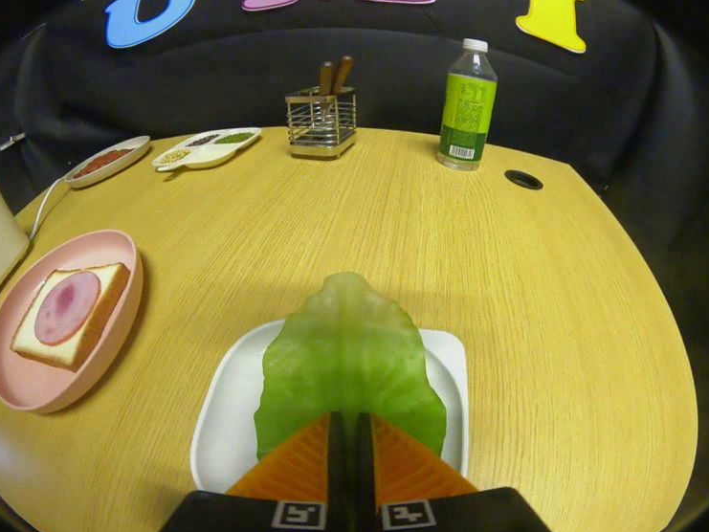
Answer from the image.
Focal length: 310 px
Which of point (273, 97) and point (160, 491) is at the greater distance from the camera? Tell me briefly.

The more distant is point (273, 97).

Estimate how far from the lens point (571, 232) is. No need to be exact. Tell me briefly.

28 cm, roughly.

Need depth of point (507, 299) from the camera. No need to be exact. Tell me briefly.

About 21 cm from the camera.

